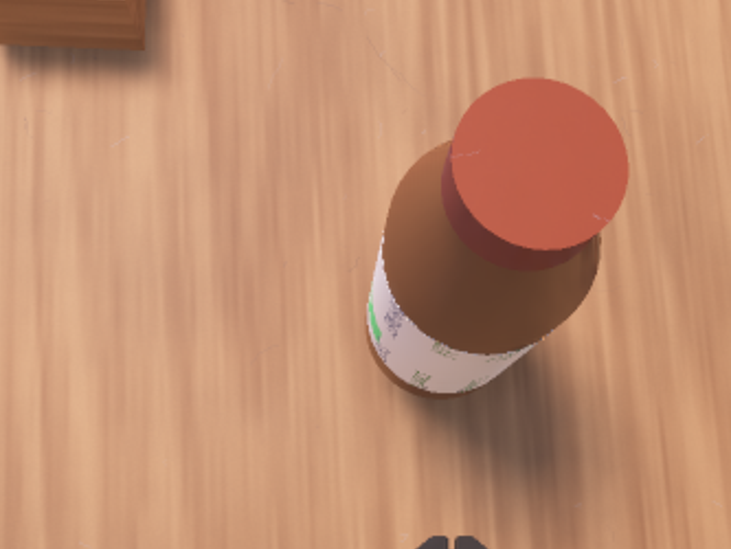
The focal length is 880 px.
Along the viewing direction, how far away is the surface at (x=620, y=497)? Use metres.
~0.260 m.
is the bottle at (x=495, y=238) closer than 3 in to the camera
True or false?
False.
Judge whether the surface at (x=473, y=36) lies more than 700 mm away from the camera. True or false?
False.
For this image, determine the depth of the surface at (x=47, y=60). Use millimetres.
~288 mm.
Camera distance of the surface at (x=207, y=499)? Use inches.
~10.0 in.
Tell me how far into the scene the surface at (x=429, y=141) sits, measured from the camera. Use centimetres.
~28.7 cm.
